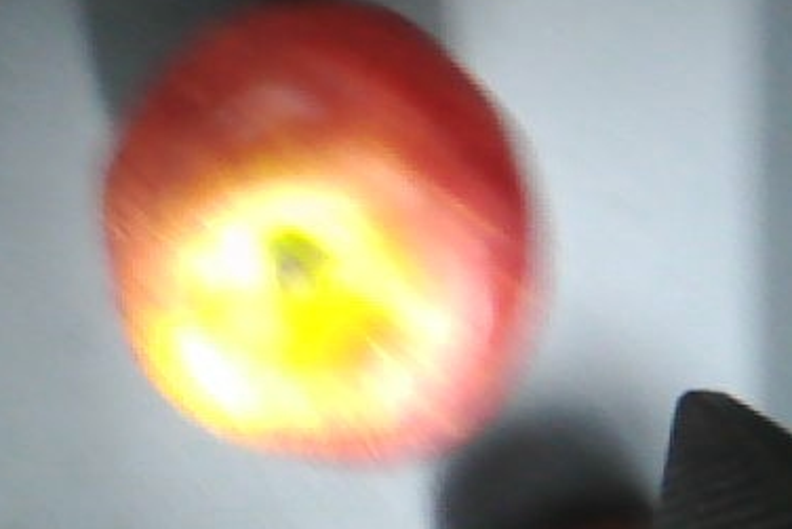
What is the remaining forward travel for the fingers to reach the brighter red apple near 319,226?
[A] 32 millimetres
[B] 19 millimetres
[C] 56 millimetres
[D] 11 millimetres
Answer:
A
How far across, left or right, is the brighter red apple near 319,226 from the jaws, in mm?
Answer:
right 1 millimetre
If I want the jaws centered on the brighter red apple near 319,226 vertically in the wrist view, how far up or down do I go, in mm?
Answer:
up 17 millimetres
